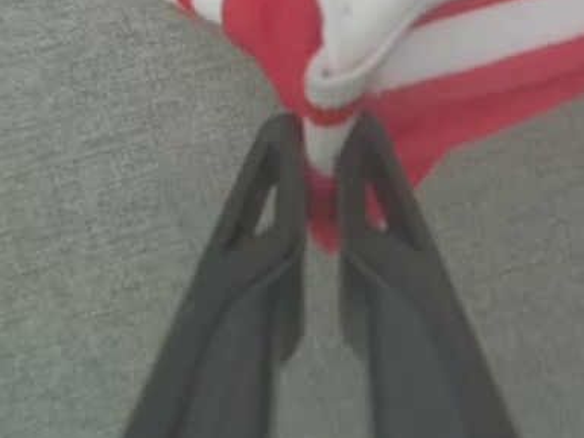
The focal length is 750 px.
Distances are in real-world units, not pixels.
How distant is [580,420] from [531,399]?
0.037 ft

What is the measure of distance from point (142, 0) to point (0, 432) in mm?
86

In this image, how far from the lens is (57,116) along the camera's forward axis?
0.145m

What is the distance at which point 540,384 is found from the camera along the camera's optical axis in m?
0.154

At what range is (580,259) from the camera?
5.92 inches

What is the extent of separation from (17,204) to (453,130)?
0.084 meters

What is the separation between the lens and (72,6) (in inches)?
5.64

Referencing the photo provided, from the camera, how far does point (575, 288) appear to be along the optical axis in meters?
0.151

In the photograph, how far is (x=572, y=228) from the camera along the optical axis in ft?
0.490

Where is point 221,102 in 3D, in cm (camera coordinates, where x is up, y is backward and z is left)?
(2.3, -14.5, 1.4)

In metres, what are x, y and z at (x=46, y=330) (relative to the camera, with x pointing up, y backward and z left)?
(-0.020, -0.150, 0.046)

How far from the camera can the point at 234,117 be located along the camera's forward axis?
14.5 cm

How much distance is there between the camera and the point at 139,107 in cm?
14.5

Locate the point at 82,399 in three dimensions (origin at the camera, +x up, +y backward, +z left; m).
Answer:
(-0.033, -0.152, 0.039)

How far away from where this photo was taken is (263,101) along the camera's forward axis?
145mm
